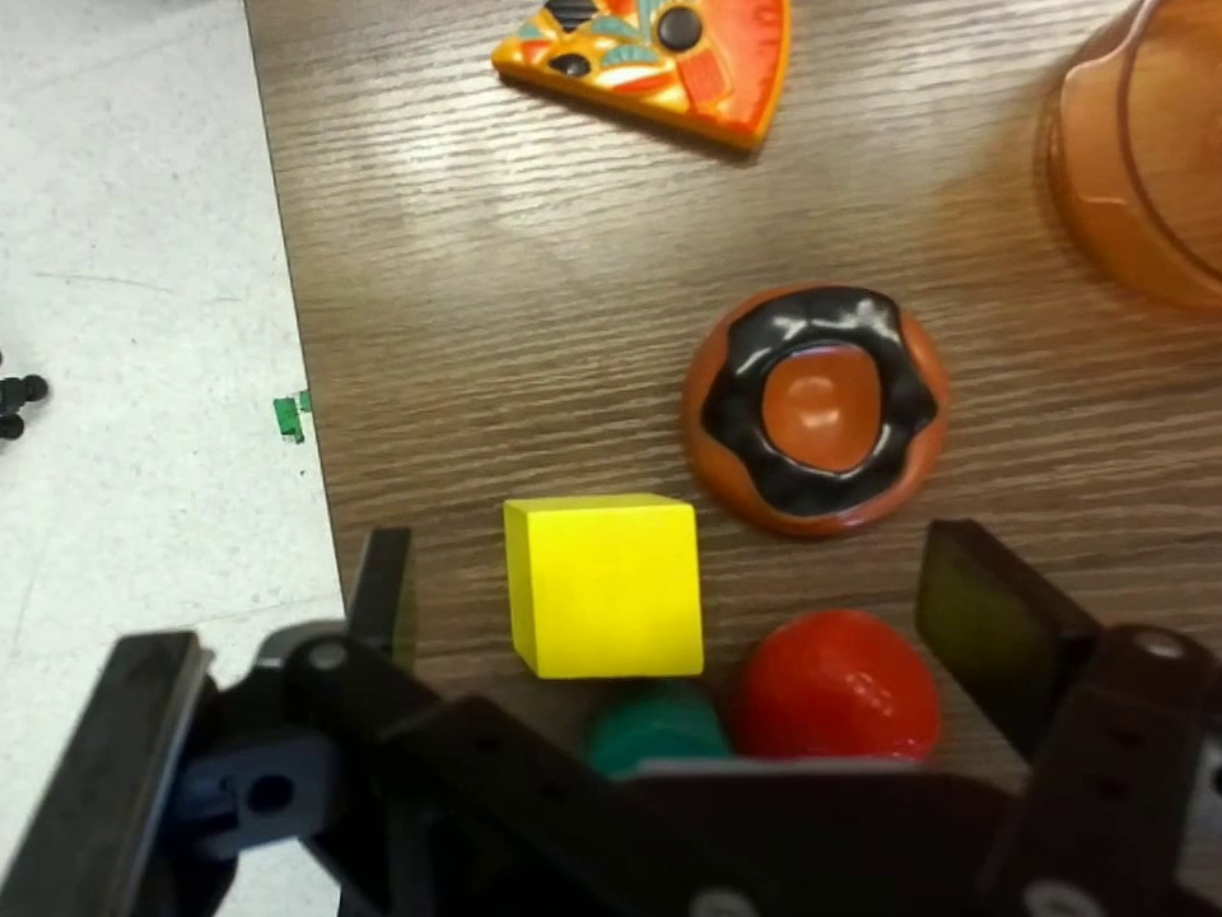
the depth at the doughnut? Roughly is fine. Tell me briefly.

About 21 cm from the camera.

the doughnut how wide
Roughly is fine. Tell me briefly.

6 cm or so.

What's the as-the-crow-flies distance from the doughnut at (x=912, y=382) to the ball at (x=842, y=689)? Roughly is fine. Tell me briefly.

About 7 cm apart.

distance from camera to the cube? Roughly is fine. Tell me briefly.

22 cm from the camera.

